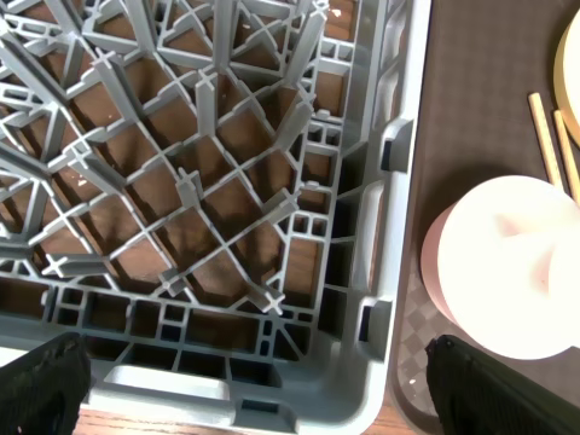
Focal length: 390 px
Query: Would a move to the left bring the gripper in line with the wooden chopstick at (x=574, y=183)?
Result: No
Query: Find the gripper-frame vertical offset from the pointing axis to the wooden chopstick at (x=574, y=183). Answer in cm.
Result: Down 4.0 centimetres
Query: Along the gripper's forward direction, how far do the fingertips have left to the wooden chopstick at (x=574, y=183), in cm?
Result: Approx. 22.2 centimetres
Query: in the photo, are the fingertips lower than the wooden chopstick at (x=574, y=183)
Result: Yes
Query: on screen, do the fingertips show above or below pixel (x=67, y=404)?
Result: Above
